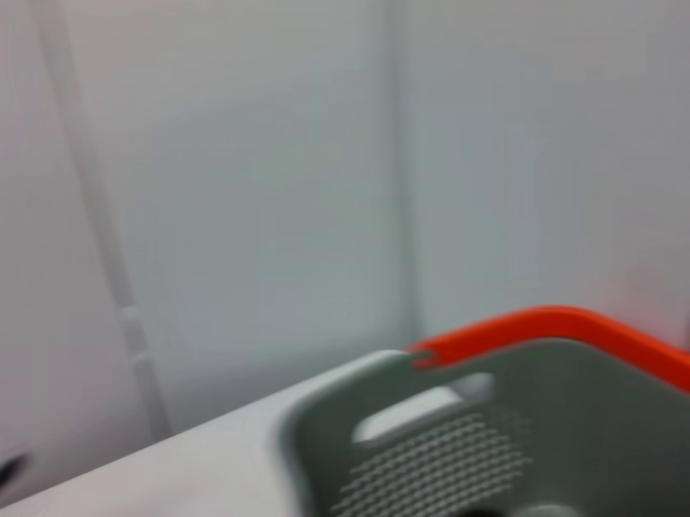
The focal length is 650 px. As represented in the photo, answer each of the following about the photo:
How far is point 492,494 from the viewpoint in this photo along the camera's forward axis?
1.782ft

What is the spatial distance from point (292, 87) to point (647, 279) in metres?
0.400

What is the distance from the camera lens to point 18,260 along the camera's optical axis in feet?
2.110

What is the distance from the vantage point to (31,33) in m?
0.583

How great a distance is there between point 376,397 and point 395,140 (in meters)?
0.377

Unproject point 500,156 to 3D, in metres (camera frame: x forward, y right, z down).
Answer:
(0.599, 0.136, -0.095)

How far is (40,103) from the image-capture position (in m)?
0.605

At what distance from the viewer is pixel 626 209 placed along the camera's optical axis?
47.6 cm

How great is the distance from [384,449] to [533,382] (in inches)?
5.09

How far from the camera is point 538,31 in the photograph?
0.518 m

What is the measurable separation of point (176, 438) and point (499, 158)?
452 millimetres

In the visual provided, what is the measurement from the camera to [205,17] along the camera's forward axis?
631mm

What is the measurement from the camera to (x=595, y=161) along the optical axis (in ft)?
1.621

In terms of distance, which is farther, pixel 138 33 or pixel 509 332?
pixel 138 33

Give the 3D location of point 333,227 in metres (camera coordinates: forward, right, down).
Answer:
(0.775, -0.022, -0.039)

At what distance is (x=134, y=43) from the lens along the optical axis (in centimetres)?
61.7

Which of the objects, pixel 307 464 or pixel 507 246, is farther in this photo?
pixel 507 246

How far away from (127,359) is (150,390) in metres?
0.051

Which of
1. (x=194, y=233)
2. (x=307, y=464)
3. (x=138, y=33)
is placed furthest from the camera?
(x=194, y=233)

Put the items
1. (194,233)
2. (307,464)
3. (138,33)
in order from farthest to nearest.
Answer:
(194,233) → (138,33) → (307,464)

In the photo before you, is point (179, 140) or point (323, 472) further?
point (179, 140)

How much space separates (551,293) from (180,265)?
0.391m

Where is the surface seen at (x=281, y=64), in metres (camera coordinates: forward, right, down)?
(0.676, -0.072, -0.203)
